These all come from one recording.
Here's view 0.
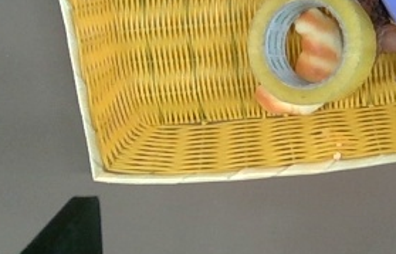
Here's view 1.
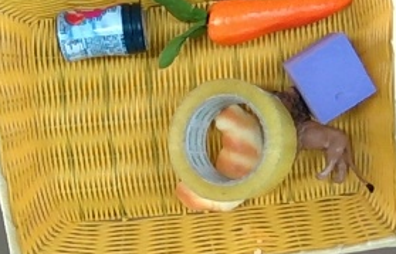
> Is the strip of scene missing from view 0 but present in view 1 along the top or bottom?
top
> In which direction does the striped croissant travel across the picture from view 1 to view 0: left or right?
right
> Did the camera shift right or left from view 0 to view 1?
right
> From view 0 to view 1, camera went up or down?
up
